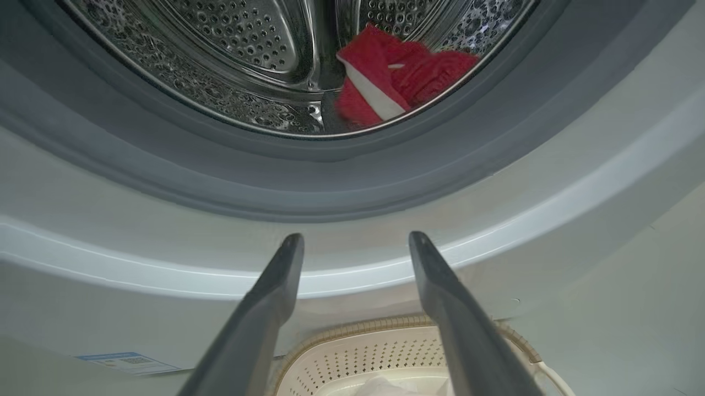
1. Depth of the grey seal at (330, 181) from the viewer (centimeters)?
Estimated at 15.8 cm.
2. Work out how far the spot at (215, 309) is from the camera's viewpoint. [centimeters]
Close to 20.4 cm.
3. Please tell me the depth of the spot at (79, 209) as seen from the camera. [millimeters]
About 136 mm from the camera.
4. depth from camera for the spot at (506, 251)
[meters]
Looks like 0.204 m.
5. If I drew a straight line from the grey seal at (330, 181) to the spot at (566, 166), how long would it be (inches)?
I'd say 5.9 in.
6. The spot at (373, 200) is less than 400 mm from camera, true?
yes
